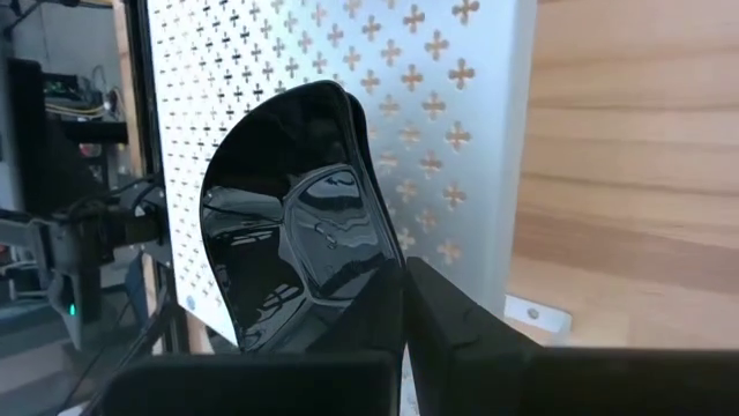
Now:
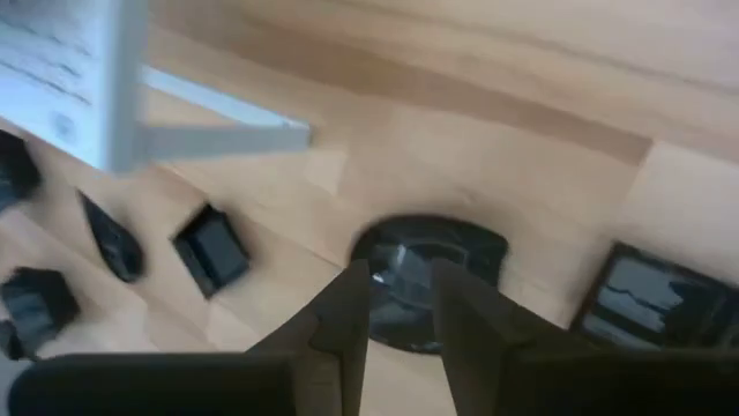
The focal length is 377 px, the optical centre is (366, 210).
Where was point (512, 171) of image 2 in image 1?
out of view
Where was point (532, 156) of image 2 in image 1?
out of view
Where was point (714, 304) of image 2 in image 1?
out of view
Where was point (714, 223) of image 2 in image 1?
out of view
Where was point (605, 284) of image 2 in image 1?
out of view
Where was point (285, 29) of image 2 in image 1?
[516, 213]
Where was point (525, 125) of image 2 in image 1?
out of view
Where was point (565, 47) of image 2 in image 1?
out of view
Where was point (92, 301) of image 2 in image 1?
out of view
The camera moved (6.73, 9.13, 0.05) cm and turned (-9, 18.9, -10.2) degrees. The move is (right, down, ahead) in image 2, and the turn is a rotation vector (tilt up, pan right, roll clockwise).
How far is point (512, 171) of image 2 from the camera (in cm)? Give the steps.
Same point in image 1: out of view, so can't triangulate
Depth by eye ≈ 20.2 cm
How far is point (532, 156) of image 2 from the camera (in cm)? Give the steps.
Same point in image 1: out of view, so can't triangulate
Depth by eye ≈ 19.6 cm
